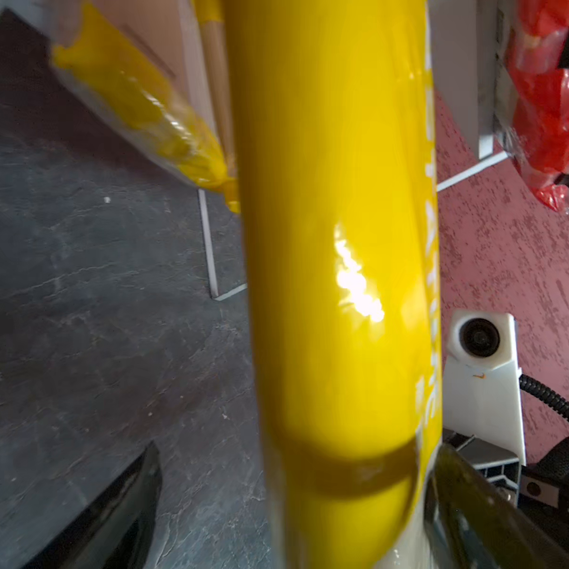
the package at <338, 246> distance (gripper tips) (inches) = 2.6
